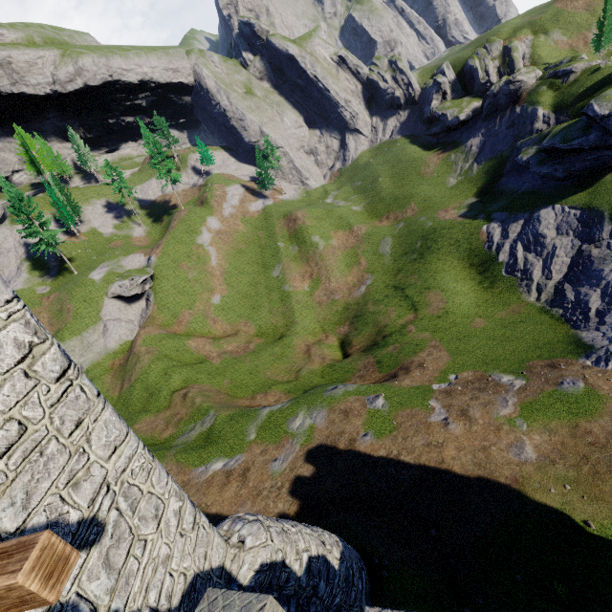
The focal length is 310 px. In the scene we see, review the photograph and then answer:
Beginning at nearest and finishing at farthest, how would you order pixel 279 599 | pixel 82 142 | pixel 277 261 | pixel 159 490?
1. pixel 159 490
2. pixel 279 599
3. pixel 277 261
4. pixel 82 142

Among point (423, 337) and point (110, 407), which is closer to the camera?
point (110, 407)

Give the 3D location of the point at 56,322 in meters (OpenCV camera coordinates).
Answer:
(-37.60, 2.53, 46.19)

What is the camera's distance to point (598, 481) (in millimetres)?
15930

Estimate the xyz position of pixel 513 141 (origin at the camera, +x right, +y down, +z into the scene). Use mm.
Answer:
(32390, -25808, 47875)

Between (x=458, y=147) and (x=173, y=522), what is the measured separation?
68.7 meters

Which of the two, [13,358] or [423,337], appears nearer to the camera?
[13,358]

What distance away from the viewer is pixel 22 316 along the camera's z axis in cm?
498

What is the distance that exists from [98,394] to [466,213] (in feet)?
164

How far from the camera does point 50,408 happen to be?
4.95 meters

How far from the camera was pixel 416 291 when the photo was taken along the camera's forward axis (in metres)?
40.9

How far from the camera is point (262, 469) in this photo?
22.8 meters

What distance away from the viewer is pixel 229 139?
7519 cm

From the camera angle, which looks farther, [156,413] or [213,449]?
[156,413]

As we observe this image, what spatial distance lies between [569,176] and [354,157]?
45.4 m

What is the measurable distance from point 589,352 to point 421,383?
12.8 meters

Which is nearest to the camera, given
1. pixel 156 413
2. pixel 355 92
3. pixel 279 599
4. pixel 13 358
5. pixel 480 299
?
pixel 13 358

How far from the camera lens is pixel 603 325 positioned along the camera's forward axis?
25766 millimetres

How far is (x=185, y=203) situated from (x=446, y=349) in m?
60.2

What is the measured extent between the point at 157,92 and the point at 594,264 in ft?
283

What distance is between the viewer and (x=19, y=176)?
219 ft

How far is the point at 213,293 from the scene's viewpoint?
51.5 metres

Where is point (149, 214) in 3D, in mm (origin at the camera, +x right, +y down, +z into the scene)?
(-34297, -20033, 67125)
